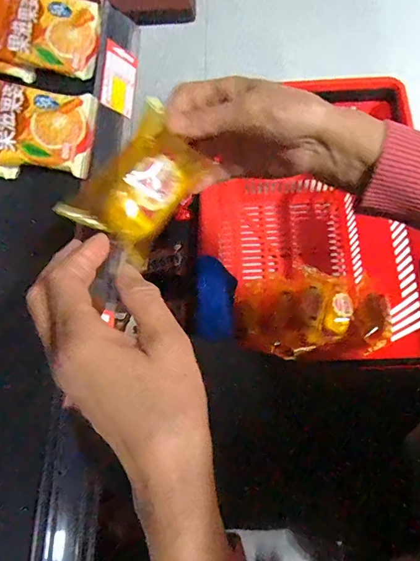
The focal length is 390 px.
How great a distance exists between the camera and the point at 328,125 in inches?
12.17

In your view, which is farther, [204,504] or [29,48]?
[29,48]

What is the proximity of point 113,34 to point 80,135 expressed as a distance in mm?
156

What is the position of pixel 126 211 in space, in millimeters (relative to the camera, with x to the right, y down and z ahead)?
(-61, -49, 296)

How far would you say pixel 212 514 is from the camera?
0.193 meters

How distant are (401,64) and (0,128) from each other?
0.833 m

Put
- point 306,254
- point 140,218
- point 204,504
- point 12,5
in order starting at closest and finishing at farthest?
1. point 204,504
2. point 140,218
3. point 12,5
4. point 306,254

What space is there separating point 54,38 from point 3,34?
5.2cm

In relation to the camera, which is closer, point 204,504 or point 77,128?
point 204,504

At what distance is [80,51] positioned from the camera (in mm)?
464

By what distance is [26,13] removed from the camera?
18.35 inches

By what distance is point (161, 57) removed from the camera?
3.846 feet

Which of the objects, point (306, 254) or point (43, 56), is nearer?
point (43, 56)

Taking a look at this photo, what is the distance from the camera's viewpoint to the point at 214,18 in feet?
3.394

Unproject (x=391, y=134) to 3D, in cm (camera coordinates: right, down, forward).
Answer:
(14.2, -11.2, 31.0)

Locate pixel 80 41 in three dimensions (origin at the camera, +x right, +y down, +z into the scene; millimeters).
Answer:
(-140, -258, 469)

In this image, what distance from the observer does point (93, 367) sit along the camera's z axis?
0.194m

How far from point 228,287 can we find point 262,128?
0.937 ft

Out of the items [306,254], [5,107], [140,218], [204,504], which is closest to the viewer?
[204,504]

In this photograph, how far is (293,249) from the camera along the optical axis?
2.643ft

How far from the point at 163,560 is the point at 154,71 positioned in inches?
49.29

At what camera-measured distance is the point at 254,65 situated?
1079 mm

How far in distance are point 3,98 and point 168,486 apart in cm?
40.7
